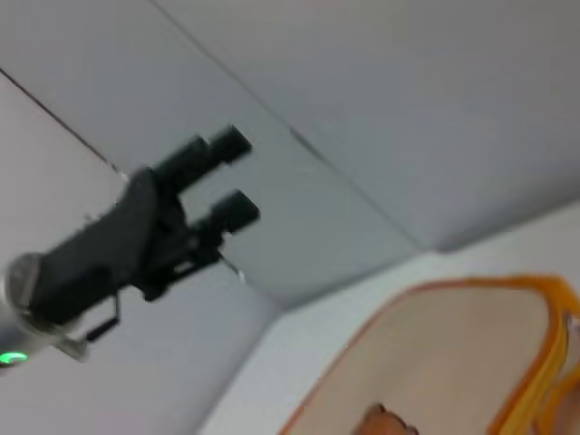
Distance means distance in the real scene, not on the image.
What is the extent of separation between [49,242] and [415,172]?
589mm

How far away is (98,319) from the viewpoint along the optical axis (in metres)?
0.857

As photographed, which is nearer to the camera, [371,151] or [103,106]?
[371,151]

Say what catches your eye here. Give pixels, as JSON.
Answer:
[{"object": "bag", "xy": [453, 363]}]

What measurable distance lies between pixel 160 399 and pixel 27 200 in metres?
0.375

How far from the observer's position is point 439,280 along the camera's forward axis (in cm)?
56.1

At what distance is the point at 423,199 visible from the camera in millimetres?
601

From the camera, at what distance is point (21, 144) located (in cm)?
89.8

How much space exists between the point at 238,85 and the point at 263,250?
0.326m

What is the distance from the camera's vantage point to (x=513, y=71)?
446mm

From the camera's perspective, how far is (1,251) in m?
0.827

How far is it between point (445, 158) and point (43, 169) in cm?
66.1

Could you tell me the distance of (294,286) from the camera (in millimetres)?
915

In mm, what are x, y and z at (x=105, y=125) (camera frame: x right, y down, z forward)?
(-300, -147, 869)

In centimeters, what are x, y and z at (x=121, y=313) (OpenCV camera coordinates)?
(-27.7, 15.0, 87.6)

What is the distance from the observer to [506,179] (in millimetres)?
524

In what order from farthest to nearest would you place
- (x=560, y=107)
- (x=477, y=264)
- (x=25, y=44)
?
(x=25, y=44) → (x=477, y=264) → (x=560, y=107)

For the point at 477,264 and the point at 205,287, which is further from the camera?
the point at 205,287
